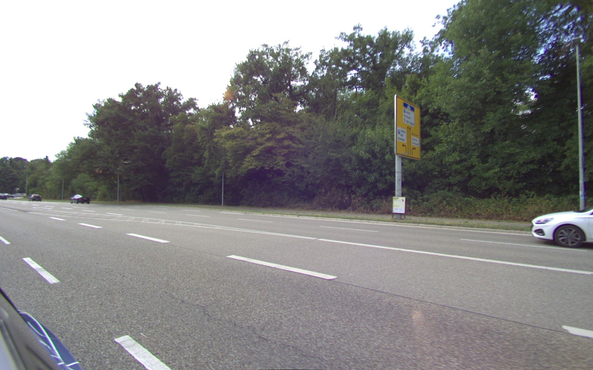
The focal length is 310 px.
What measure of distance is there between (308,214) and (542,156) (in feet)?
47.5

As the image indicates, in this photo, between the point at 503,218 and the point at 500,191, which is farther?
the point at 500,191

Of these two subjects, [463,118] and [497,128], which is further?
[463,118]

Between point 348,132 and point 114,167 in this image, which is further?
point 114,167

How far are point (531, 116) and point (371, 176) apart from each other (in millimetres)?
11443

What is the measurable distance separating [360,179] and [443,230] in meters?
11.6

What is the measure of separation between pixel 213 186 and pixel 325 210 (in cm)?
2300

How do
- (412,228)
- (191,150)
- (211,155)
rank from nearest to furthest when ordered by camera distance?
(412,228) → (211,155) → (191,150)

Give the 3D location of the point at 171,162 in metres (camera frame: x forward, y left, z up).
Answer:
(42.67, 16.70, 2.83)

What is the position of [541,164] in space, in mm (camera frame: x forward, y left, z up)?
(17849, -14453, 1096)

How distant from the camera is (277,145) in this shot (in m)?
30.9

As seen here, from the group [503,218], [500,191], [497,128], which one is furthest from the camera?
[500,191]

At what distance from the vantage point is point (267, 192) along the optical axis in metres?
32.0

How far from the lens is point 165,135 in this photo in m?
45.3

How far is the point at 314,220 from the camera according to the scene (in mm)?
18041

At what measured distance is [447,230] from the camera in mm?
12758

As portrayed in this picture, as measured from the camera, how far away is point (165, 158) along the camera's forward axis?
144ft

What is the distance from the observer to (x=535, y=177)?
18.1 meters

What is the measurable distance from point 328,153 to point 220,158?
16.9 meters

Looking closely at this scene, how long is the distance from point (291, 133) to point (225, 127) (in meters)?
8.48

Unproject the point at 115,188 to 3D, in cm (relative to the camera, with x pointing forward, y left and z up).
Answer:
(6186, 3530, -93)

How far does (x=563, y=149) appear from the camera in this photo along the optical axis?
16.9 metres

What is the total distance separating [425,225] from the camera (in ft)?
46.2
